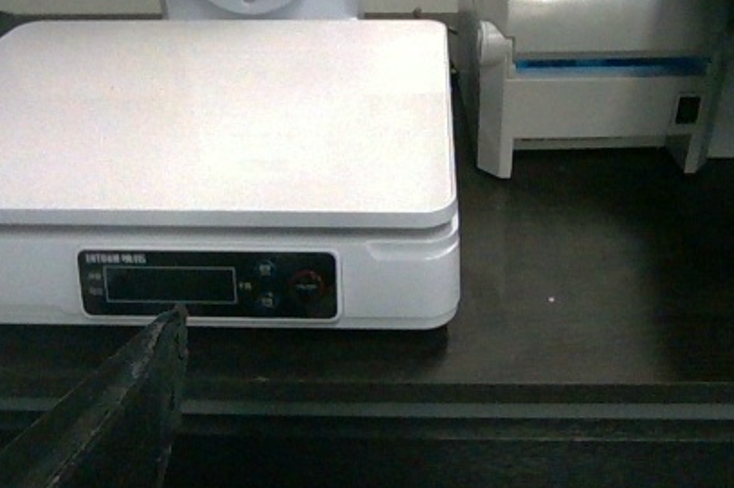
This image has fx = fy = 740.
Tool tip moves 36 in along its heading. Still short of the white printer at (594, 8) afterwards? Reply YES or NO.
NO
Based on this wrist cam shot, is the white printer at (594, 8) left of where the TCP is now? Reply YES or NO.
NO
